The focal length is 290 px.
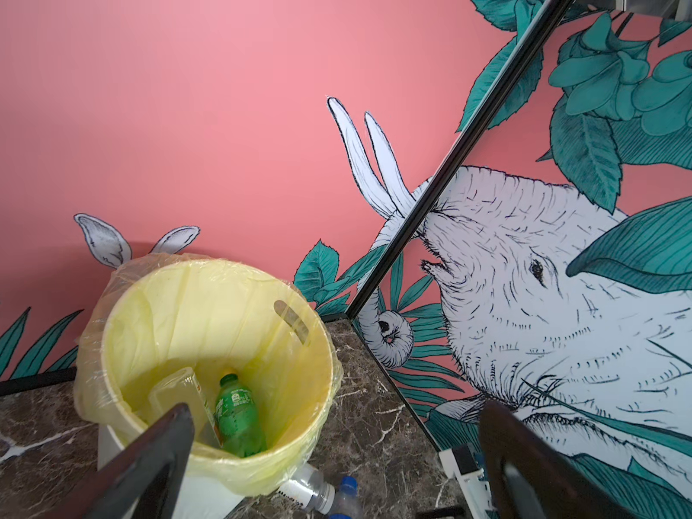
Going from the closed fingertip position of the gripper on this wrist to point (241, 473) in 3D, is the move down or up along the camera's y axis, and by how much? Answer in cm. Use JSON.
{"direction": "down", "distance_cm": 12.8}

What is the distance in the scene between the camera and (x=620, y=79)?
22.70 inches

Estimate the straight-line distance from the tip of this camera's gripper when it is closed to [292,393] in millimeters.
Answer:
384

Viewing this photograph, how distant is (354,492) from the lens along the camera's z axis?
0.55 m

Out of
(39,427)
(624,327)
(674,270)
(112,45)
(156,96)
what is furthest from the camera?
(624,327)

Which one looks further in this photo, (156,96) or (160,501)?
(156,96)

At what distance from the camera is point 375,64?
505 mm

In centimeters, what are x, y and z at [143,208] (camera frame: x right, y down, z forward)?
(-30.4, -7.2, 42.2)

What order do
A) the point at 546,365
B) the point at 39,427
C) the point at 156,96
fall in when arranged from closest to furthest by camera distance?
the point at 156,96 → the point at 39,427 → the point at 546,365

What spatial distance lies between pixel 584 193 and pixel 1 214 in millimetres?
950

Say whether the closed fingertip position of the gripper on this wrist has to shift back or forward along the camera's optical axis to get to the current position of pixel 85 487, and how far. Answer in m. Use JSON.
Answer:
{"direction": "back", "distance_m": 0.034}

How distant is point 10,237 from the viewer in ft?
1.13

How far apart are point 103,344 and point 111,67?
281mm

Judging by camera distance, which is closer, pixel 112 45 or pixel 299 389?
pixel 112 45

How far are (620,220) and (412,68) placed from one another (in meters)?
0.49

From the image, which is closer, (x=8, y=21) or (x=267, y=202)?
(x=8, y=21)

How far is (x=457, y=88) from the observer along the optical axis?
2.134 ft

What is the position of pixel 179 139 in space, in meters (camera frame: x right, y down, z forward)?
(-0.234, -0.158, 0.395)

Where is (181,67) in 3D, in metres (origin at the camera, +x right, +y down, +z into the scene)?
(-0.206, -0.224, 0.348)

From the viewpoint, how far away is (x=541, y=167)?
0.67 meters

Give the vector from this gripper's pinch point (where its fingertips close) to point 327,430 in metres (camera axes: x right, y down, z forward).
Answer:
(-0.038, 0.304, 0.560)

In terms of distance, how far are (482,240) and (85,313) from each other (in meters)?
0.84

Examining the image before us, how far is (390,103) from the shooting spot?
57.6 cm

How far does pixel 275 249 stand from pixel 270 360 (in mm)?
233

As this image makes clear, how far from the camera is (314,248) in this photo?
0.72 m

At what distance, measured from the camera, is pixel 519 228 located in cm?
70.2

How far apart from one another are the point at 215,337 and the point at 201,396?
8.7cm
